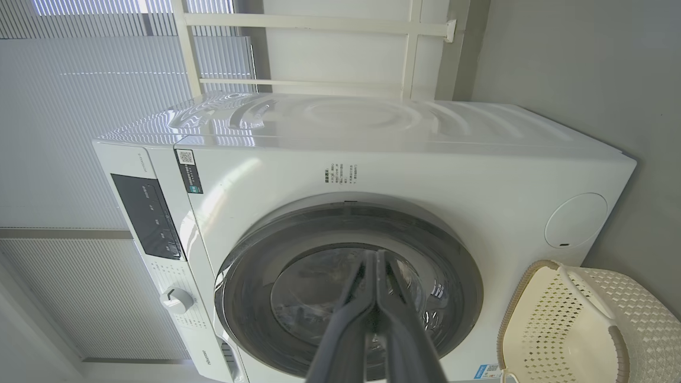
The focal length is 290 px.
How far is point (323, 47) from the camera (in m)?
1.025
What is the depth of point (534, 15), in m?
0.687
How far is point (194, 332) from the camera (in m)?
0.554
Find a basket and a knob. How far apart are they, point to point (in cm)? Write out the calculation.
Basket: at (596, 353), depth ≈ 51.8 cm
Knob: at (176, 299), depth ≈ 48.5 cm
Gap in the image plane ≈ 75.2 cm
Depth gap = 51.8 - 48.5 = 3.3 cm
Distance = sqrt(gap in the image plane^2 + depth gap^2) = sqrt(75.2^2 + 3.3^2) = 75.3 cm
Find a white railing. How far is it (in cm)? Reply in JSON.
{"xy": [410, 27], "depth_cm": 100.3}
